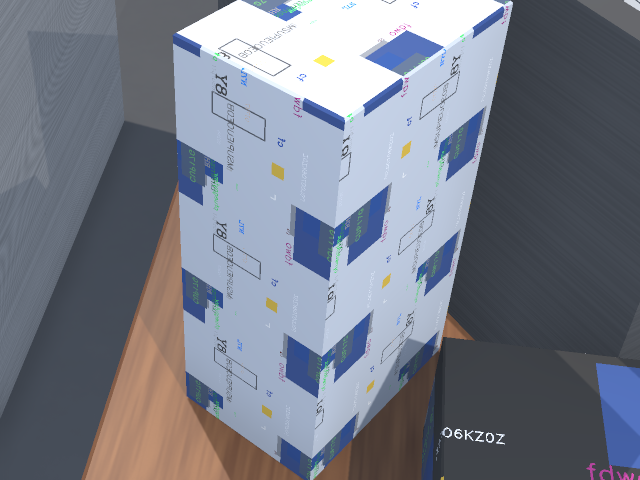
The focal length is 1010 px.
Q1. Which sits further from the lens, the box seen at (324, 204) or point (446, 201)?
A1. point (446, 201)

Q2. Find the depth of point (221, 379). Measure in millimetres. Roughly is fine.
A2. 386 mm

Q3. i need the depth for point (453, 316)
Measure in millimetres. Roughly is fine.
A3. 454 mm

